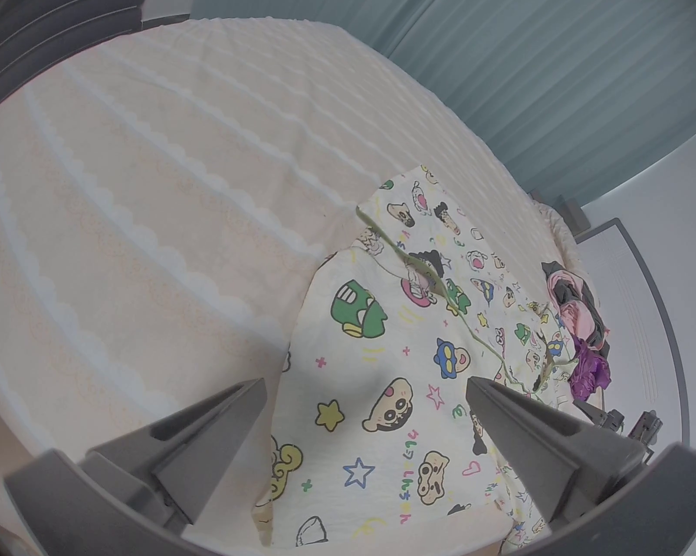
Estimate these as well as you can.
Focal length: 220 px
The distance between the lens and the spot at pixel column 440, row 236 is 30.9 centimetres.
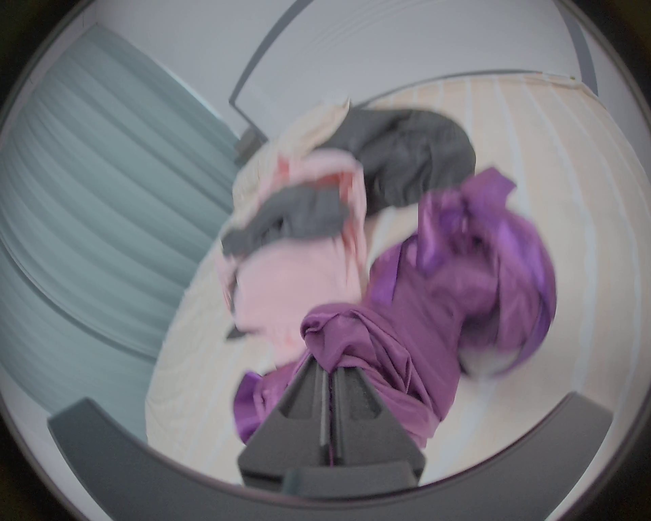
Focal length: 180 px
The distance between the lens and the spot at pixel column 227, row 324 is 34.2 centimetres.
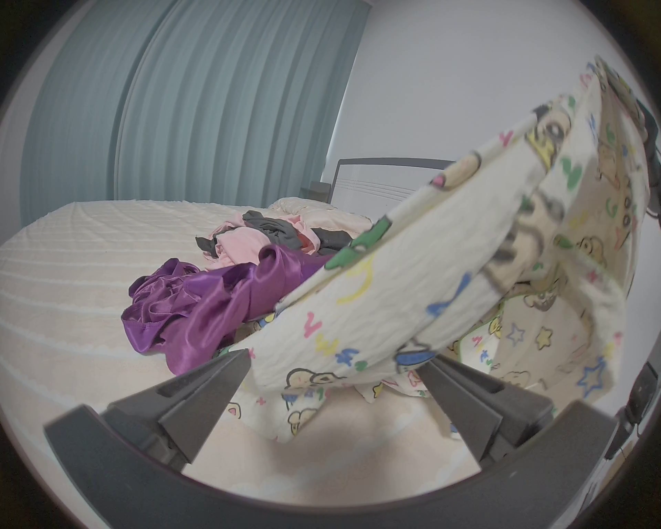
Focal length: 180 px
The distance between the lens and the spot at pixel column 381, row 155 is 92.2 centimetres.
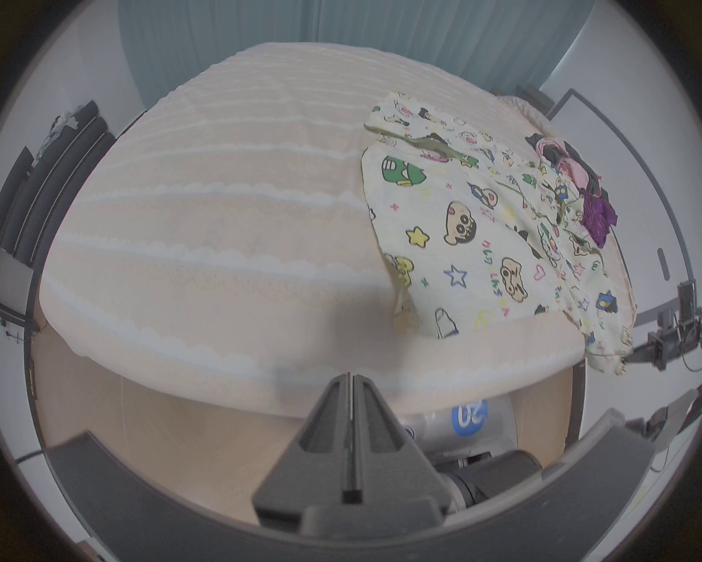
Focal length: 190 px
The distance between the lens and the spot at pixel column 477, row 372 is 14.1 centimetres.
